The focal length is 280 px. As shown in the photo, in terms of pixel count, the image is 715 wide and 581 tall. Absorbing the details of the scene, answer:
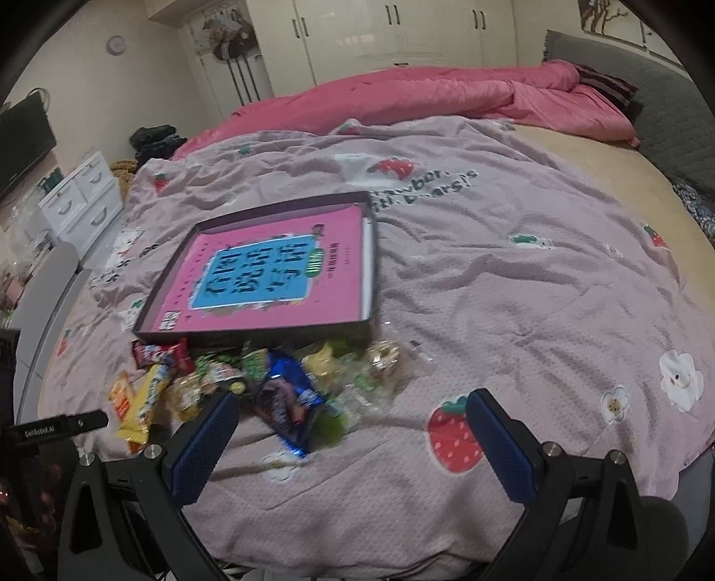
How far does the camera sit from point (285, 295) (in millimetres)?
299

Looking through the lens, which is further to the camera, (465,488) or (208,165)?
(208,165)

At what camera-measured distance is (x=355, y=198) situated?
0.367m

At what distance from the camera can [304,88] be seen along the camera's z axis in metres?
1.878

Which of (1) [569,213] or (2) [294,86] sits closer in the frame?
(1) [569,213]

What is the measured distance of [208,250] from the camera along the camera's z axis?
0.387 meters

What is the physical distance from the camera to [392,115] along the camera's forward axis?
1.981ft

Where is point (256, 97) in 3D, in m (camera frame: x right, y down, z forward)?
(-1.138, -2.505, 2.308)

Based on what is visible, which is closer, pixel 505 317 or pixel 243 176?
pixel 505 317

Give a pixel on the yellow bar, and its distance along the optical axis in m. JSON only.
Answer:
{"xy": [143, 402], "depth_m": 0.198}

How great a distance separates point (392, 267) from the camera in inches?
11.60

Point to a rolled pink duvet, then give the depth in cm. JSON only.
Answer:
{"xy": [425, 97], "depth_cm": 59.0}

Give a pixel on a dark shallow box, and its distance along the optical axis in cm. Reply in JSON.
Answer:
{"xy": [286, 332], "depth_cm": 23.6}

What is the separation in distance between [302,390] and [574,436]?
219mm

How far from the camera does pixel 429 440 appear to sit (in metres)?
0.186

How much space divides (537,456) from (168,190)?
84.1cm

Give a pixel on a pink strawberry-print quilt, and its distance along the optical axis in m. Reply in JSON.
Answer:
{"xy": [514, 291], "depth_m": 0.240}

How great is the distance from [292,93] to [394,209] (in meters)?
2.530

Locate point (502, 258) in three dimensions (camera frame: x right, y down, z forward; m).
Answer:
(0.152, -0.055, 0.248)

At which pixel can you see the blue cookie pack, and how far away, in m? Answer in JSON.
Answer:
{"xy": [288, 404], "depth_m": 0.189}

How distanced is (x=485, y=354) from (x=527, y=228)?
19.8 centimetres

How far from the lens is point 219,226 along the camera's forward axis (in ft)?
1.327
